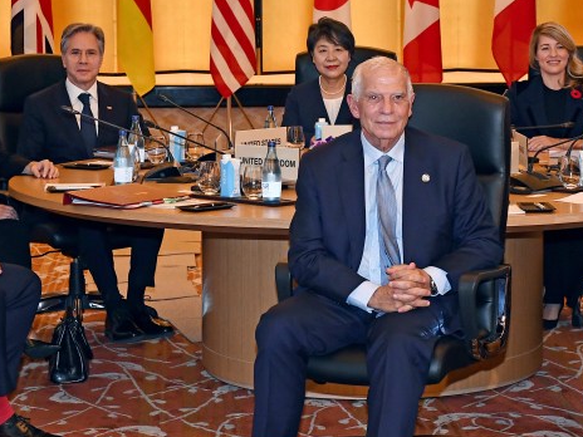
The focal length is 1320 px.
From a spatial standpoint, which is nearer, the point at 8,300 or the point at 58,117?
the point at 8,300

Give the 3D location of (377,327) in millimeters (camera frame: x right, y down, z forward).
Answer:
(232, 292, 3564)

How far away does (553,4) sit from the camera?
890 centimetres

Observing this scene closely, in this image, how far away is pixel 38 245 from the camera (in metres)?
7.96

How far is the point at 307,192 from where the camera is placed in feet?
12.3

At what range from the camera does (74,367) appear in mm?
5016

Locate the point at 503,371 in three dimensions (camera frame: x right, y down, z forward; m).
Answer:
(0.77, 0.56, 4.83)

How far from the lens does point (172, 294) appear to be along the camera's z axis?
21.4 ft

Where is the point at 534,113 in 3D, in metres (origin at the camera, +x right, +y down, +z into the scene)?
(1.07, -0.46, 5.78)

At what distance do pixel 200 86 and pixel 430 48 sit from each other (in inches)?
57.6

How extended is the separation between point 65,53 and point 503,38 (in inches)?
137

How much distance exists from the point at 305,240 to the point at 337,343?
1.00 feet

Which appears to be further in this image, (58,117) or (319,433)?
(58,117)

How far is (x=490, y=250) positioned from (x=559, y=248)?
2.02 m

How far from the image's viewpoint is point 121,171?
193 inches

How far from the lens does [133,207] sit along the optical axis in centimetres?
432

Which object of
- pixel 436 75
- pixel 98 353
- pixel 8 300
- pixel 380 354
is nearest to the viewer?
pixel 380 354

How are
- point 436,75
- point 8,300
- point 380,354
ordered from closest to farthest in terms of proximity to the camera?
point 380,354
point 8,300
point 436,75

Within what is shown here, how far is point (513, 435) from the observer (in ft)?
14.1

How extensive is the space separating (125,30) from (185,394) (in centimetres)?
368

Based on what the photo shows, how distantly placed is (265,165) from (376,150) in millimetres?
746

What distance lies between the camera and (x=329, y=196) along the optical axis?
12.2 feet

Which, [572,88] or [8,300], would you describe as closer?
[8,300]
